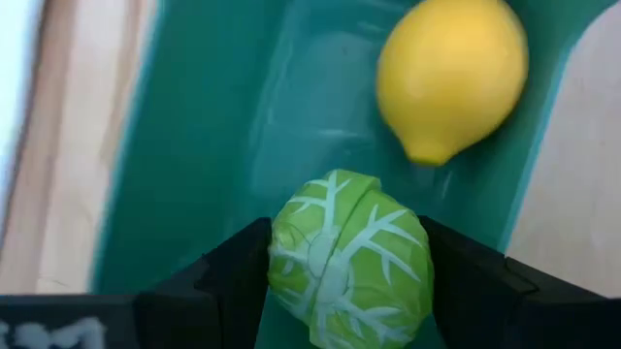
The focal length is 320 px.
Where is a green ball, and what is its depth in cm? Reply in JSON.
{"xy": [350, 274], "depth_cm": 7.6}
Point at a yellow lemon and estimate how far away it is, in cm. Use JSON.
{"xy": [453, 66], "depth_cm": 8.4}
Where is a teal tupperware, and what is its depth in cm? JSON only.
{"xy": [277, 124], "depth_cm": 14.5}
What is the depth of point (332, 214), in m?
0.083
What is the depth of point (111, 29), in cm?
17.9
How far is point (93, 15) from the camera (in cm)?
18.3
